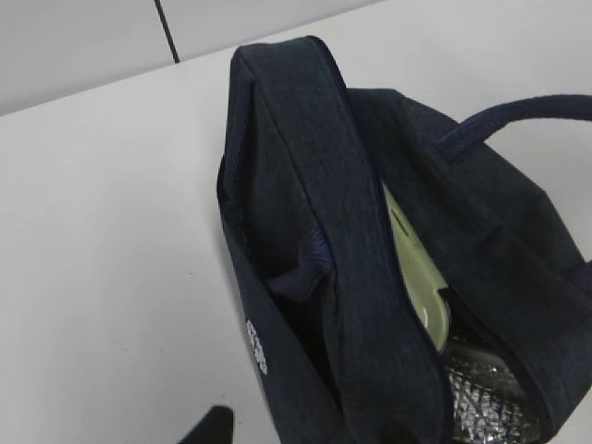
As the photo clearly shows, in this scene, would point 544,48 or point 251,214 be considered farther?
point 544,48

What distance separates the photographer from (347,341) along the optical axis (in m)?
0.169

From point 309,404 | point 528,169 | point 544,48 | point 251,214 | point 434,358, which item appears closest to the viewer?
point 434,358

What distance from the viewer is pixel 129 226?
0.395 metres

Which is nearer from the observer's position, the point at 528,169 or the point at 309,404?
the point at 309,404

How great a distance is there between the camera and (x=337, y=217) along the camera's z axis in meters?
0.186

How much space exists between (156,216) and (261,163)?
0.188 metres

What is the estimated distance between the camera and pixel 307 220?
0.189 metres

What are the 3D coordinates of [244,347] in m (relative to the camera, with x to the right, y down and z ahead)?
(-0.037, 0.102, 0.333)

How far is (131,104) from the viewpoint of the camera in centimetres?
48.3

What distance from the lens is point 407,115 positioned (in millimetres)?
266

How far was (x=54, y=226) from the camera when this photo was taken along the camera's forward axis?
39.7cm

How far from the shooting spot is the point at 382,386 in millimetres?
169

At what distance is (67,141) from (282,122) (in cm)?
32.5

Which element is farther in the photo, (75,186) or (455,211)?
(75,186)

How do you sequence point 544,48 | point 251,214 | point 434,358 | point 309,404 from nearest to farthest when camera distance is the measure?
1. point 434,358
2. point 309,404
3. point 251,214
4. point 544,48

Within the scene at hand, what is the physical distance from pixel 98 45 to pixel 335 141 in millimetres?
370

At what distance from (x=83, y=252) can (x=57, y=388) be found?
10.8 cm

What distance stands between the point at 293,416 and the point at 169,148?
0.956ft

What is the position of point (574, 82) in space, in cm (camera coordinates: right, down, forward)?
(29.4, -13.1, 48.3)

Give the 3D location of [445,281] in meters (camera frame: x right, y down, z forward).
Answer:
(0.079, 0.039, 0.242)

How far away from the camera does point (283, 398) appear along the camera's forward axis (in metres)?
0.248

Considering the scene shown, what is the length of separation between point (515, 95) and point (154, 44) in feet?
1.267
